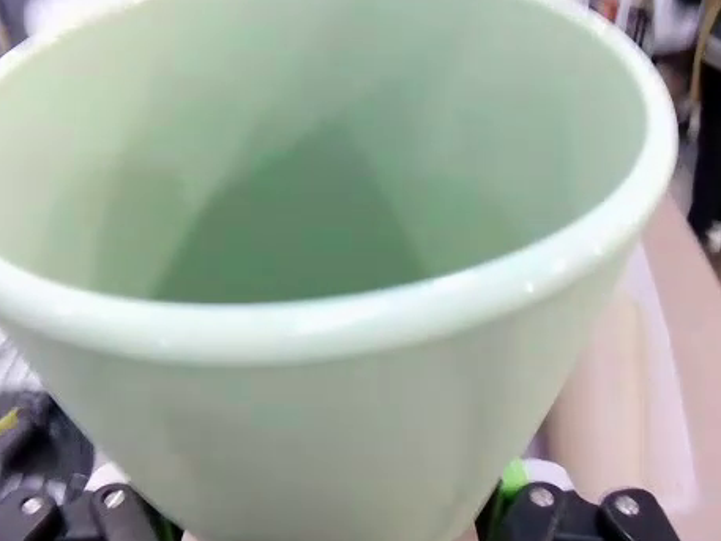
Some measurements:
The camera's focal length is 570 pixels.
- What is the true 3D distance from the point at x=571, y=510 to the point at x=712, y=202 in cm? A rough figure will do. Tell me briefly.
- 211 centimetres
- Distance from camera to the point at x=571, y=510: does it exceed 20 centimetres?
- no
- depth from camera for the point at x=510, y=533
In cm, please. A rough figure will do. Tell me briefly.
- The point at x=510, y=533 sits about 9 centimetres away.
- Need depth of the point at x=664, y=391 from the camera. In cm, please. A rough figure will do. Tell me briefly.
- Approximately 46 centimetres.
